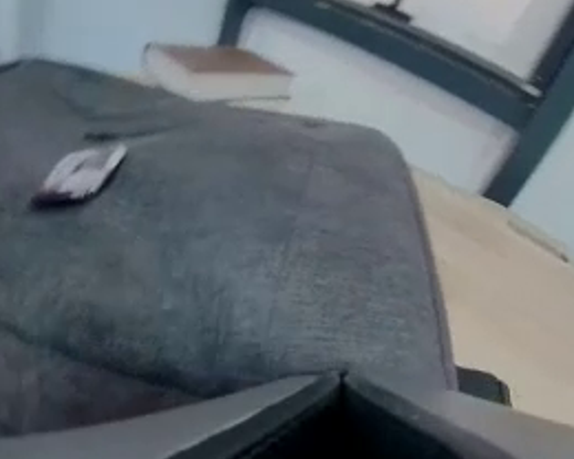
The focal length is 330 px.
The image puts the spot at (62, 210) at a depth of 18.2 cm.
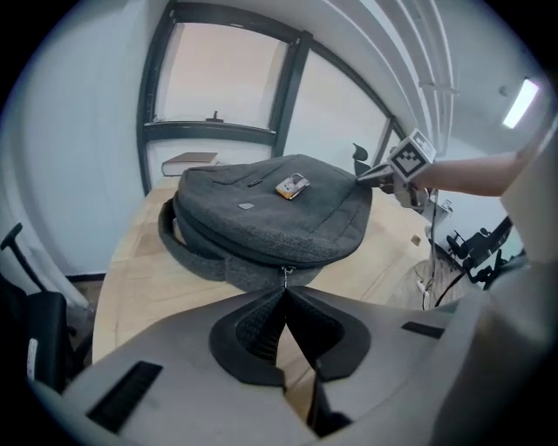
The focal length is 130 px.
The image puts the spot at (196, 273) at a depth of 12.4 cm.
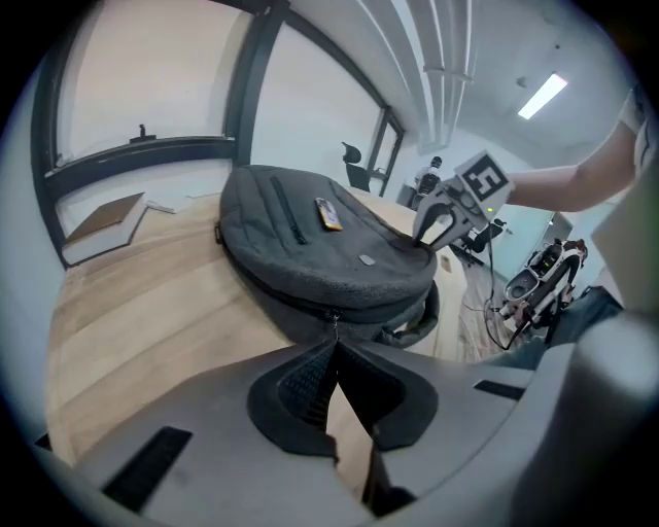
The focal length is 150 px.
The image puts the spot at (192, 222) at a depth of 24.4 cm.
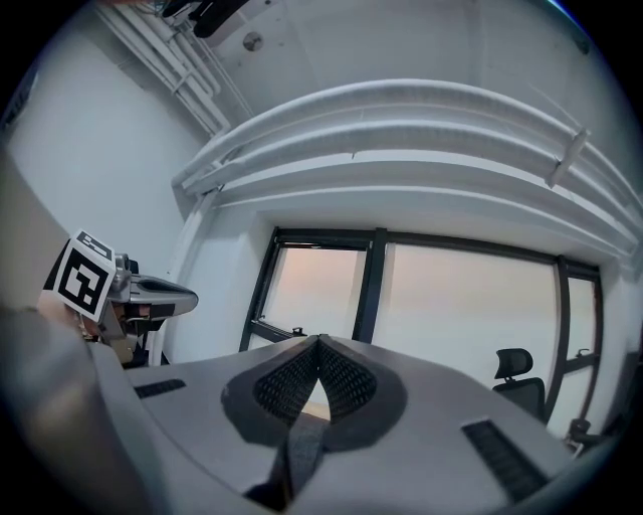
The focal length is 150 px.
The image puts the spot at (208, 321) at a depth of 94.7 cm.
